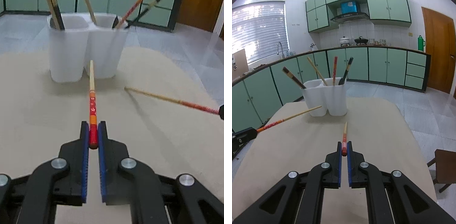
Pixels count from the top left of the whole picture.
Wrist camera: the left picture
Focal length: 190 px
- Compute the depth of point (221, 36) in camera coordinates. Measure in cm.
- That's 251.3 centimeters.
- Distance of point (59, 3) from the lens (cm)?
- It's 185.4 centimeters away.
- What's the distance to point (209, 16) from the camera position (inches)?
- Depth: 95.0 inches.
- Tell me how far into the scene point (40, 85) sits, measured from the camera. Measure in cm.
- Approximately 35.5 centimeters.
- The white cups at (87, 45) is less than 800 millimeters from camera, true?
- Yes.
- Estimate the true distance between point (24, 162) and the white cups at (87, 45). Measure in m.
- Straight line: 0.227 meters.
